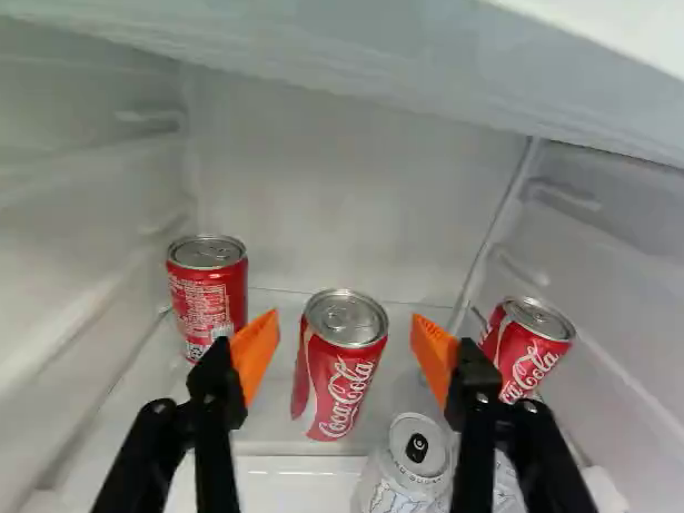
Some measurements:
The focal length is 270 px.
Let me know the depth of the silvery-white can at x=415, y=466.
That's 20.1 cm.
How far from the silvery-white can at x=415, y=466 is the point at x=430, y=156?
~30.3 cm
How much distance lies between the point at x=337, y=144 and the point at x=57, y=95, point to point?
The distance is about 21.8 cm.
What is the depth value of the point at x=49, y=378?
Approximately 14.4 cm.
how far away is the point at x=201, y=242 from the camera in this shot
21.7 cm, roughly.
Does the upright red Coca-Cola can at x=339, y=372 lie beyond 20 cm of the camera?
No
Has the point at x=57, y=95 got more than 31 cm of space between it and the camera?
No
